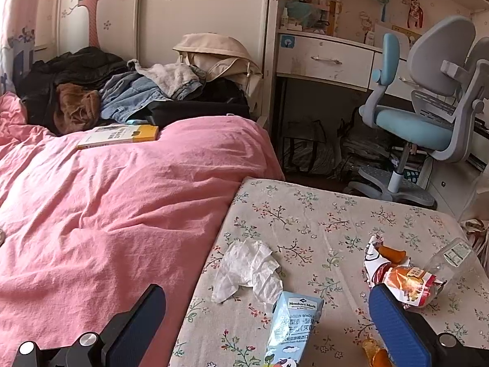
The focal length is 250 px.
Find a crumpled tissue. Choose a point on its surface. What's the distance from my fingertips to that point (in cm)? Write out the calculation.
Where the fingertips would meet: at (265, 281), depth ≈ 13.1 cm
Crumpled tissue: at (248, 270), depth ≈ 31.1 cm
Ahead = object depth - fingertip depth = 31.1 - 13.1 = 18.0 cm
Right of the fingertips ≈ -2.1 cm
Down from the fingertips ≈ 3.3 cm
Straight-line distance = √(ahead² + right² + down²) = √(18.0² + (-2.1)² + 3.3²) = 18.4 cm
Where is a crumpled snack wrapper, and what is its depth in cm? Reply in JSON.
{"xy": [404, 279], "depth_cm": 27.8}
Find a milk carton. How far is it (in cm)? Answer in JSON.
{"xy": [290, 353], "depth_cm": 18.5}
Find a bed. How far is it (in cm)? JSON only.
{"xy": [103, 211], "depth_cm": 32.7}
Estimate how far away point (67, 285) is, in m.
0.21
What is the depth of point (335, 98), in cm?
138.4
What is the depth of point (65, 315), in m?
0.19
